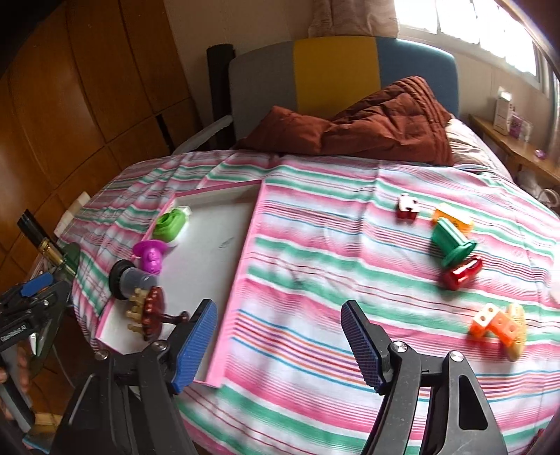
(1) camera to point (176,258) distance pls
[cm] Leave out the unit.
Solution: 29.2
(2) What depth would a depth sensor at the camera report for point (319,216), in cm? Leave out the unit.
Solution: 30.5
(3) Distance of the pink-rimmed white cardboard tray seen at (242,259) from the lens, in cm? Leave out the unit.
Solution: 22.7
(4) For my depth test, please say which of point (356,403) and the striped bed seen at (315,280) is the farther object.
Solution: striped bed seen at (315,280)
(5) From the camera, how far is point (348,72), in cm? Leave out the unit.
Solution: 64.9
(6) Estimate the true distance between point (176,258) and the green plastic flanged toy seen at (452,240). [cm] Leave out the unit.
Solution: 37.7
